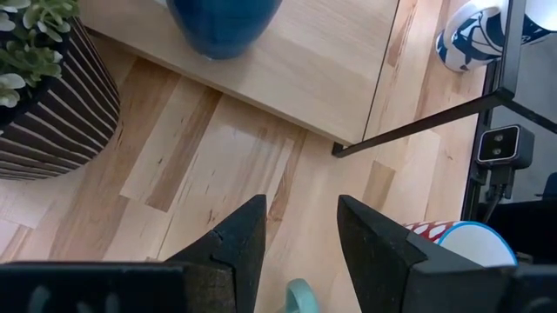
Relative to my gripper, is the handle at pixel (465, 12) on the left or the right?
right
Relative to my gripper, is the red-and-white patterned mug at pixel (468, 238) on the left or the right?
right
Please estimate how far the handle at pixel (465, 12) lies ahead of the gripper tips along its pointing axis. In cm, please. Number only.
27.6
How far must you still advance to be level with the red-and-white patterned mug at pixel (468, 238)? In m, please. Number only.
0.087
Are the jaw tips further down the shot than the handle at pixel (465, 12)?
yes
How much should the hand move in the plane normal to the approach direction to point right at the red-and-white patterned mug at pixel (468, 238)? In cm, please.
right 13.6 and down 7.7
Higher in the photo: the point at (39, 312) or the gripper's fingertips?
the gripper's fingertips
